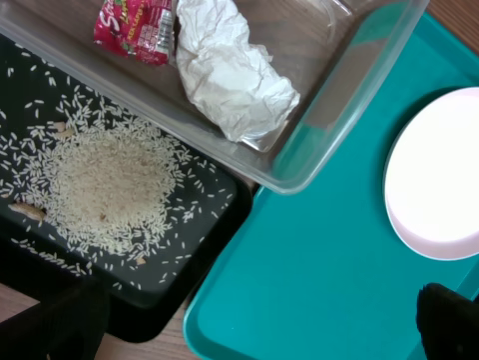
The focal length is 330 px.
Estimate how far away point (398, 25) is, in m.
0.220
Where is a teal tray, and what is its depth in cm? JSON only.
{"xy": [306, 295], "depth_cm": 36.5}
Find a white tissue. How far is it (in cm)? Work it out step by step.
Position in the image: (246, 98)
Endpoints: (187, 93), (254, 45)
Apparent span = √((254 - 187)² + (93 - 45)²) = 82 px
Physical span ≈ 6.6 cm
Distance from the camera = focal length × physical span / apparent span = 330 × 6.6 / 82 = 26.6 cm
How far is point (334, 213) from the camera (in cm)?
34.7
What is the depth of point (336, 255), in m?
0.360
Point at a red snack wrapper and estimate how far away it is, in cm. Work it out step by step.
Position in the image: (134, 25)
Endpoints: (94, 32), (172, 32)
Apparent span = 172 - 94 = 78 px
Physical span ≈ 5.9 cm
Distance from the camera = focal length × physical span / apparent span = 330 × 5.9 / 78 = 25.0 cm
